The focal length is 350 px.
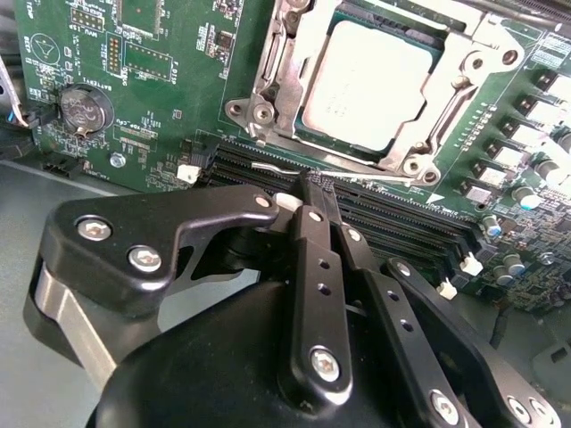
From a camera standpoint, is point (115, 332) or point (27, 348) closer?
point (115, 332)

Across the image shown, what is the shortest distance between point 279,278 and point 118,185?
0.427 feet

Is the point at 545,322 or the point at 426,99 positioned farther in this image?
the point at 545,322

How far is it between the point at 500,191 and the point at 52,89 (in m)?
0.215

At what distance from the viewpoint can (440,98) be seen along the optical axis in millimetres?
138

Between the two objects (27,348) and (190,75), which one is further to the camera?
(190,75)

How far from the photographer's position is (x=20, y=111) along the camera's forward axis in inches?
5.99

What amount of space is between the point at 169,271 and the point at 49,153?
5.99 inches

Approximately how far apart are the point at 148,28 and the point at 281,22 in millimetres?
55

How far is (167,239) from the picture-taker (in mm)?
81

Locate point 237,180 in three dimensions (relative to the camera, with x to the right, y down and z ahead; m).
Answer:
(-0.023, -0.015, 0.174)

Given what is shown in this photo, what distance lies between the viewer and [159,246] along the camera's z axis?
0.078 m

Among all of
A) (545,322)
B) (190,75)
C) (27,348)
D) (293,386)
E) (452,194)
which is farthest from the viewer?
(545,322)

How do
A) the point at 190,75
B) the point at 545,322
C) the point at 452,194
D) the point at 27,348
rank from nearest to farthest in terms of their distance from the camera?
the point at 27,348 → the point at 190,75 → the point at 452,194 → the point at 545,322

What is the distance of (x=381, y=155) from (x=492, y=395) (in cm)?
10.2

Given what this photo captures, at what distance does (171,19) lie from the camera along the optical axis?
13.7 centimetres

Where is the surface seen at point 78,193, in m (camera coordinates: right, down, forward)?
(-0.106, -0.009, 0.181)

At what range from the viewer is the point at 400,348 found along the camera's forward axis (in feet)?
0.252

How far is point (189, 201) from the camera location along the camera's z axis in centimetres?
9.8

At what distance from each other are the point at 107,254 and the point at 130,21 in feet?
0.370

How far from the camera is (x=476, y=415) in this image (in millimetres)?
82

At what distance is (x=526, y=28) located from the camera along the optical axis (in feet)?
0.412

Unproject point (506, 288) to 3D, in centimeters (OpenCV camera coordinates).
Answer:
(12.9, 4.5, 20.3)
